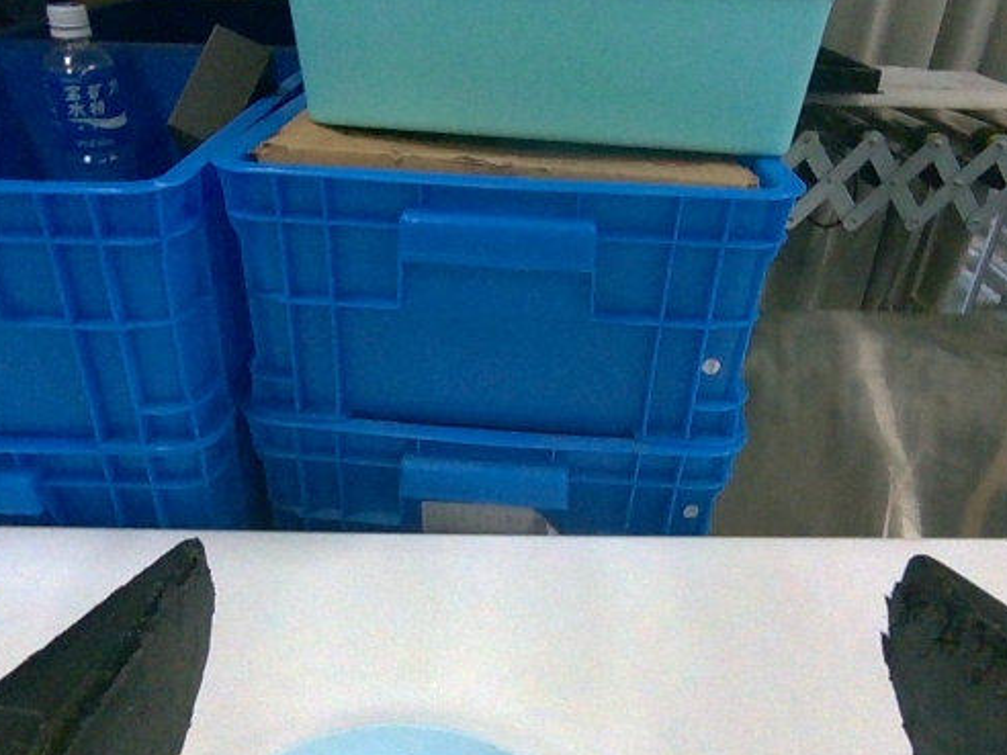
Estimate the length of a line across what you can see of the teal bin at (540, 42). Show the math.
Physical size ≈ 30.3 cm
Endpoints: (295, 29), (816, 57)
Size in the image = √((816 − 295)² + (57 − 29)²) = 522 px
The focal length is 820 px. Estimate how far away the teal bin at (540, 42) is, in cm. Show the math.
Distance = focal length × physical size / size in the image = 820 × 30.3 / 522 = 47.6 cm
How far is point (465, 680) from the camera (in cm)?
41.0
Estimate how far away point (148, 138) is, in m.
0.761
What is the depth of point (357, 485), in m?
0.534
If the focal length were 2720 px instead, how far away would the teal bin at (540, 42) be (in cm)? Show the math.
Distance = focal length × physical size / size in the image = 2720 × 30.3 / 522 = 157.9 cm
